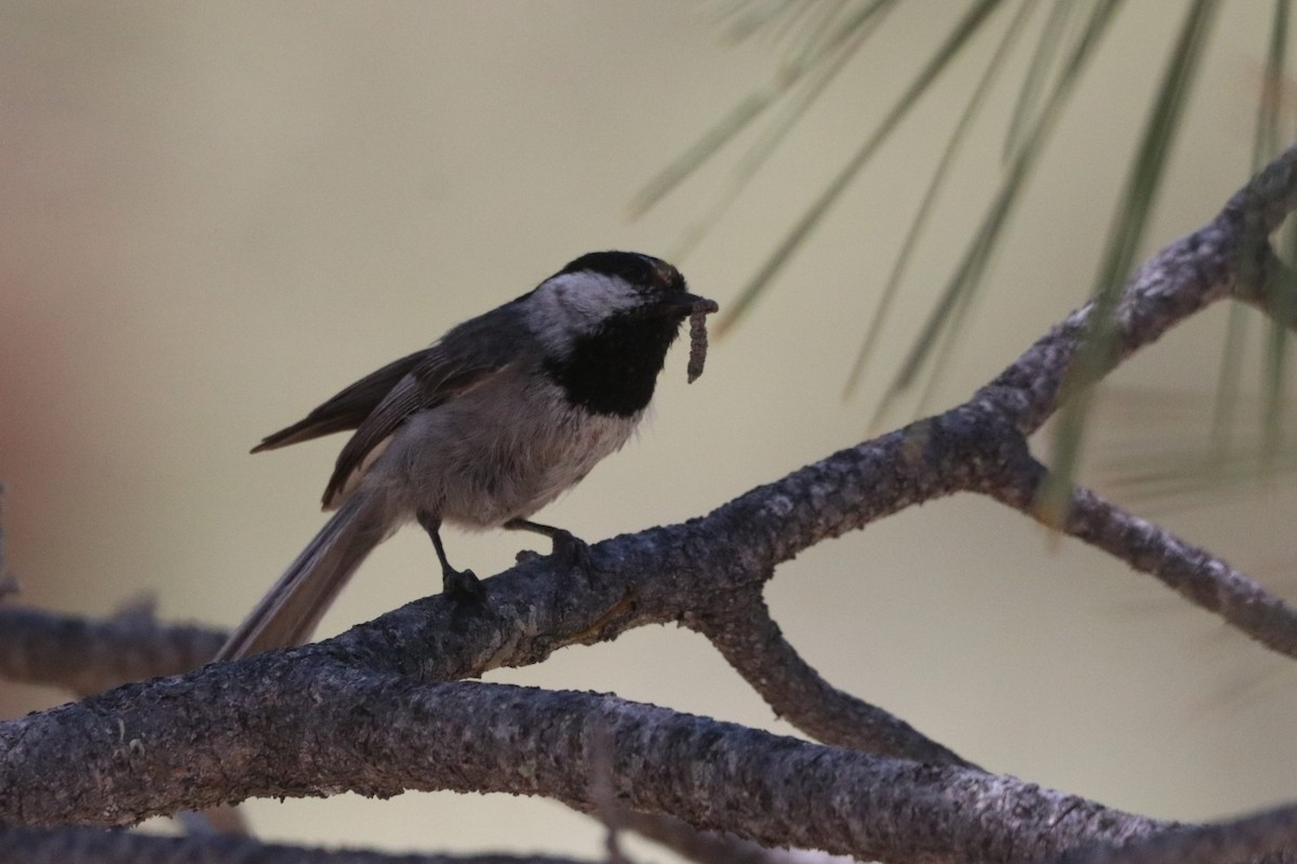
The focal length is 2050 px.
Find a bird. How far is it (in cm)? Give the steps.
Position in the image: (484, 427)
Opposite edges: (219, 653), (682, 279)
Apparent span = sqrt((682 - 219)^2 + (653 - 279)^2) = 595 px
Physical span: about 11.8 cm
Distance = focal length * physical span / apparent span = 2050 * 11.8 / 595 = 40.7 cm
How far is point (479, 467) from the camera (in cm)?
39.8
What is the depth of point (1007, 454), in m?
0.361
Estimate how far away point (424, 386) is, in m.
0.412
